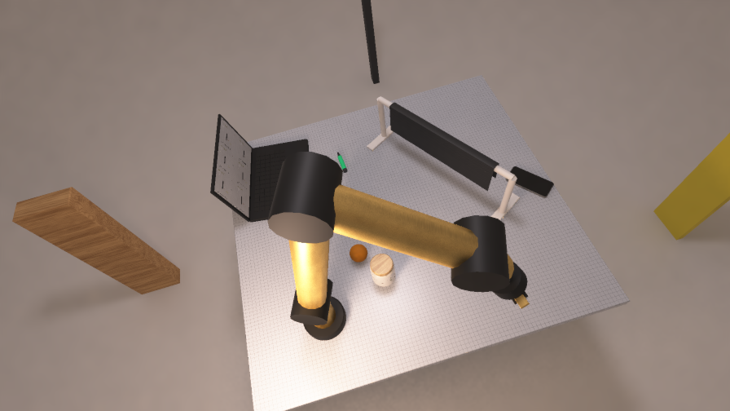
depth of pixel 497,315 Roughly 113 centimetres.
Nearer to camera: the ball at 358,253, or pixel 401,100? The ball at 358,253, it seems.
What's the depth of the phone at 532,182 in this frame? 134 centimetres.
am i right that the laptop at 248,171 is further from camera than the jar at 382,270 yes
